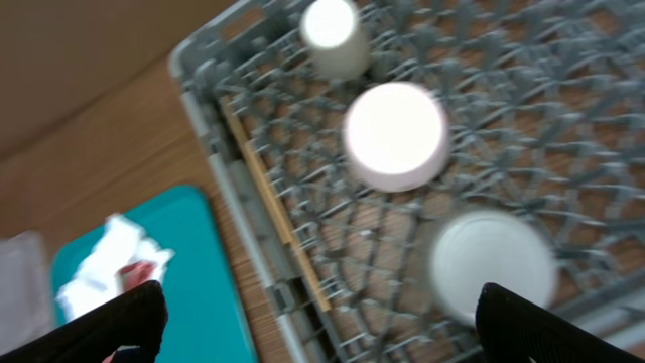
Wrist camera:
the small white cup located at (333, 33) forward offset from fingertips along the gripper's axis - 29.7 cm.
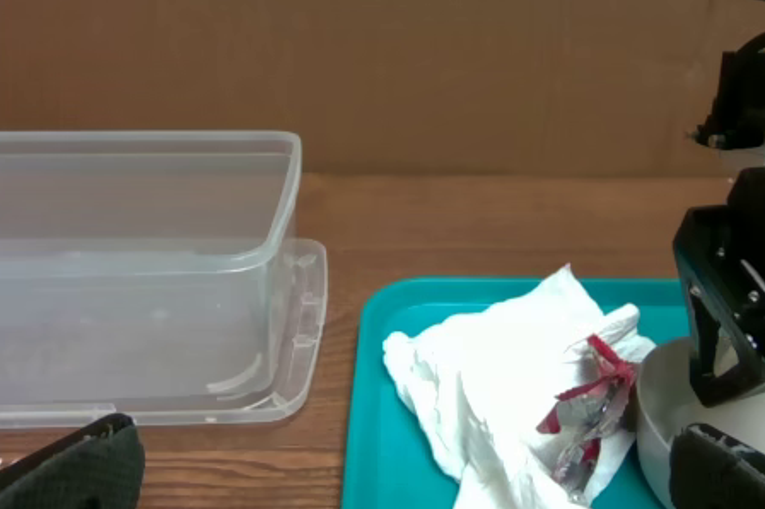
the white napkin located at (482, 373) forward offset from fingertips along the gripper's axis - 17.8 cm.
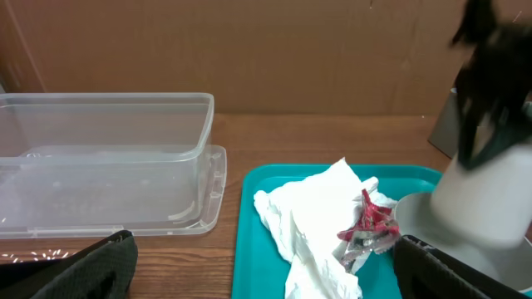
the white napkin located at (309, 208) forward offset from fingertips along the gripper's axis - 18.3 cm.
